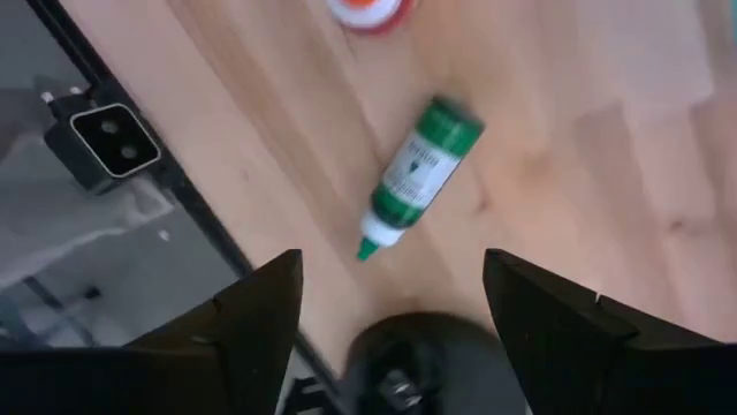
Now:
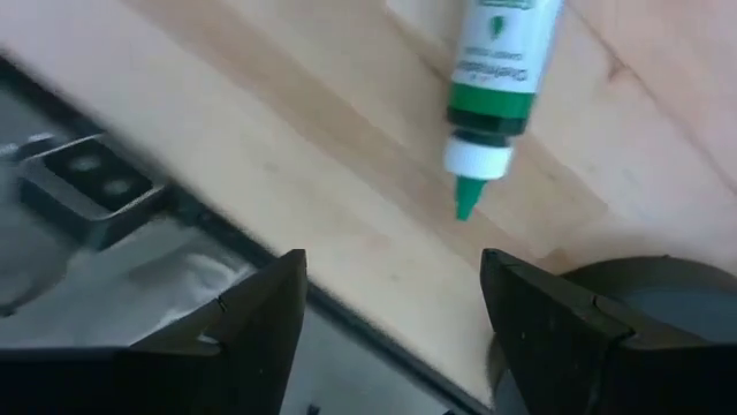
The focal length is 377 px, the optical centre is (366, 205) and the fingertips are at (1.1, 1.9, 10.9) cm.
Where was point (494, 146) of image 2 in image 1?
[393, 228]
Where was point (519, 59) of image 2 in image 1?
[421, 188]
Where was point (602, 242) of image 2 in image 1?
[445, 300]
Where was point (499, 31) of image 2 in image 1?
[413, 170]
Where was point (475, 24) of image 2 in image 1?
[404, 156]
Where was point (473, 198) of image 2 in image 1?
[370, 252]
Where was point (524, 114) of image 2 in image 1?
[414, 219]
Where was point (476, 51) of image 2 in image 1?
[399, 171]
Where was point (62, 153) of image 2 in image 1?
[95, 115]
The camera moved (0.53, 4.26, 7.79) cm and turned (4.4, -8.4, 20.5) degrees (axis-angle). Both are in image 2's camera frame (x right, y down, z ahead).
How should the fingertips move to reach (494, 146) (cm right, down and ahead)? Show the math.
Same point in image 1: (393, 228)
Lens distortion: small
Corrected for the turn = (393, 228) rotated by (-4.4, 8.4, -20.5) degrees = (461, 236)
Shift in y = 236 − 146 = 90 px
Pixels from centre = 236 − 205 = 31 px
Depth = (focal length × move down − pixels from centre × move ahead) ÷ shift = (377 × 4.26 − 31 × 7.79) ÷ 90 = (1606.02 − 241.49) ÷ 90 = 1364.53 ÷ 90 = 15.2 cm
Right of the camera = (x − centre x) × depth ÷ focal length = (494 − 366) × 15.2 ÷ 377 = 5.2 cm
Down from the camera = (y − centre y) × depth ÷ focal length = (146 − 205) × 15.2 ÷ 377 = -2.4 cm
From the fingertips = (right, down, depth) − fingertips = (5.2, -2.4, 15.2) − (1.1, 1.9, 10.9) = (4.1, -4.3, 4.3) cm
Between the fingers? no
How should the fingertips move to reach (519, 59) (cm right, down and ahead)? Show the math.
Same point in image 1: (421, 188)
Lens distortion: small
Corrected for the turn = (421, 188) rotated by (-4.4, 8.4, -20.5) degrees = (473, 188)
Shift in y = 188 − 59 = 129 px
Pixels from centre = 188 − 205 = -17 px
Depth = (focal length × move down − pixels from centre × move ahead) ÷ shift = (377 × 4.26 − (-17) × 7.79) ÷ 129 = (1606.02 − (-132.43)) ÷ 129 = 1738.45 ÷ 129 = 13.5 cm
Right of the camera = (x − centre x) × depth ÷ focal length = (519 − 366) × 13.5 ÷ 377 = 5.5 cm
Down from the camera = (y − centre y) × depth ÷ focal length = (59 − 205) × 13.5 ÷ 377 = -5.2 cm
From the fingertips = (right, down, depth) − fingertips = (5.5, -5.2, 13.5) − (1.1, 1.9, 10.9) = (4.4, -7.1, 2.6) cm
Between the fingers? no
